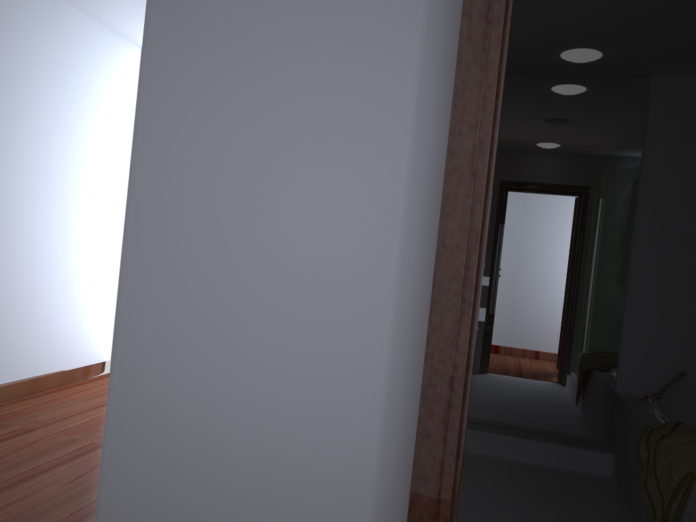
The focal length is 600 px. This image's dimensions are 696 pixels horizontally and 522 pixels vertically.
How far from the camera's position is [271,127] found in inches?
51.7

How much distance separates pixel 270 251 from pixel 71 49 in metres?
3.27

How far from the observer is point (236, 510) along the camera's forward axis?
4.35ft

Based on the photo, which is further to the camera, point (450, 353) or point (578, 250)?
point (578, 250)

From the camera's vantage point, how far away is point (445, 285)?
1165 mm

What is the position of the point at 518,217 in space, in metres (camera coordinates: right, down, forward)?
(1.05, -0.27, 3.71)

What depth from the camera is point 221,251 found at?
1.34 m

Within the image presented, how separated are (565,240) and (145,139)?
287 cm

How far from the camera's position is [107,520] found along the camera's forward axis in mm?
1408

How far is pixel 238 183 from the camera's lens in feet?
4.37

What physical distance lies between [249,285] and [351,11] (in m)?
0.62

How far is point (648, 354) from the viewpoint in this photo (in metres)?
3.54

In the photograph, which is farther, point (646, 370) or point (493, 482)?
point (646, 370)

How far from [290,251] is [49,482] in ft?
6.41

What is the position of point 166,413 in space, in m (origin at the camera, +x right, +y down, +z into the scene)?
(-0.41, 0.35, 1.37)

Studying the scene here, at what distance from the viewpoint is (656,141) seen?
3.54 metres

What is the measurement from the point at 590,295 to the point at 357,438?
2753 mm

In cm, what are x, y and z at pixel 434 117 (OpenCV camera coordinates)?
(18, -29, 123)

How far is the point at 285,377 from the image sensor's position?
4.27 ft

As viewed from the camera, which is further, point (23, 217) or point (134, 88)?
point (134, 88)

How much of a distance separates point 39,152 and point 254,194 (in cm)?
293

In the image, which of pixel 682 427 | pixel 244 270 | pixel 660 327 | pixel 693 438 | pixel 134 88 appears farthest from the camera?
pixel 134 88

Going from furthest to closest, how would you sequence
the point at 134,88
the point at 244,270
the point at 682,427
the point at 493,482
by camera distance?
1. the point at 134,88
2. the point at 493,482
3. the point at 682,427
4. the point at 244,270
